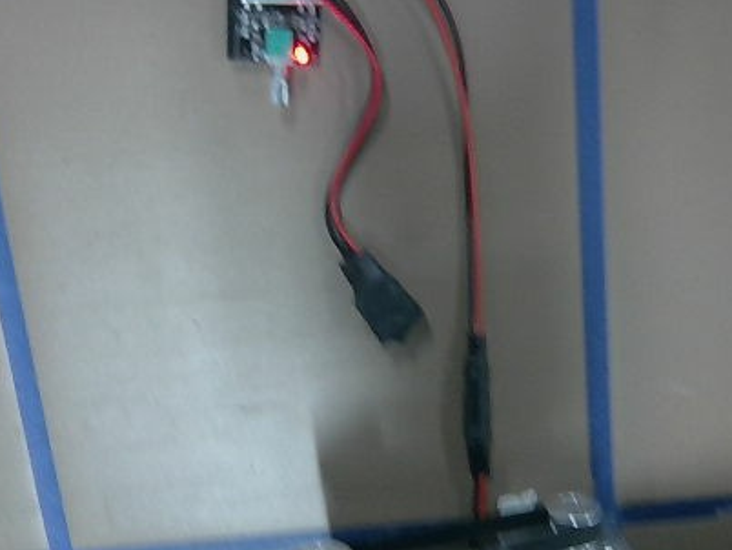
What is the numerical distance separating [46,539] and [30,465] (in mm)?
35

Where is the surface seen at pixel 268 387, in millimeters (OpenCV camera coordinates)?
(-41, 47, 354)

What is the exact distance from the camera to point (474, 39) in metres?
0.33

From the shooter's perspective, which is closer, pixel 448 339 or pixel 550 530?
pixel 550 530

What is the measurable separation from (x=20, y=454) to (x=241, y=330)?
110 millimetres

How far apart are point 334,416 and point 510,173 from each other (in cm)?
12.4

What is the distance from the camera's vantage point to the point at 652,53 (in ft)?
1.08

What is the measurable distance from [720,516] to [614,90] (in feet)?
0.62

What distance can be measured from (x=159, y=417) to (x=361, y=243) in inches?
4.48

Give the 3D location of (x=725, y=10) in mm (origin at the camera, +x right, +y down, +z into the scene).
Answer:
(138, -102, 325)

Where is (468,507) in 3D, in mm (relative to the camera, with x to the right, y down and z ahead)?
(44, 100, 363)

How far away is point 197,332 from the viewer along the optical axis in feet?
1.15

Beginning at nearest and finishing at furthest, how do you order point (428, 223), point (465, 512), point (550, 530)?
point (550, 530)
point (428, 223)
point (465, 512)

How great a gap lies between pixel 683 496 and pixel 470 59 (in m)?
0.21

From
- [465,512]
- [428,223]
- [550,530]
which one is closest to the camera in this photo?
[550,530]

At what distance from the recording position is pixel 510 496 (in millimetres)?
360

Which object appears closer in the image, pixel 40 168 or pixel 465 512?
pixel 40 168

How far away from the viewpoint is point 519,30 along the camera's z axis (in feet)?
1.07

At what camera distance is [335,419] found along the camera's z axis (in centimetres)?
35.6

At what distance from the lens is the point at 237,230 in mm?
341

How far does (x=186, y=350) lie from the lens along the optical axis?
13.82 inches

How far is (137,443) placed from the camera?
359mm

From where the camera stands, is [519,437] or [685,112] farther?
[519,437]
